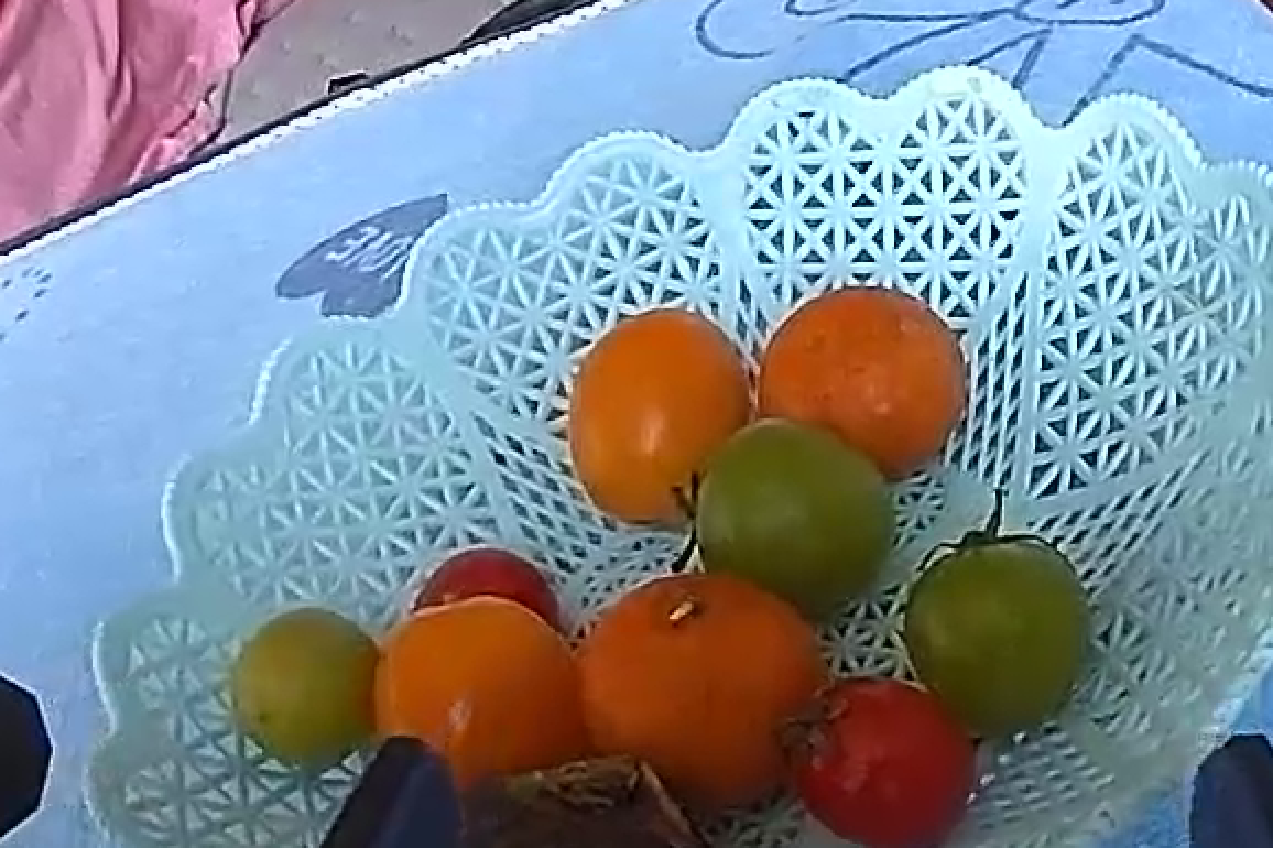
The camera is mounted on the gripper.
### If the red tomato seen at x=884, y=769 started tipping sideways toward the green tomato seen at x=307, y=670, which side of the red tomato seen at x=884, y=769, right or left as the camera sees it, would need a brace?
Left

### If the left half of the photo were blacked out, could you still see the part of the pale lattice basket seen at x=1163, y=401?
Yes

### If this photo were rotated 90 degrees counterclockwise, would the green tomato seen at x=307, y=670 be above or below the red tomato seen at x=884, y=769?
Below

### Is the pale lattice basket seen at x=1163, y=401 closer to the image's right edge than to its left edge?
Yes

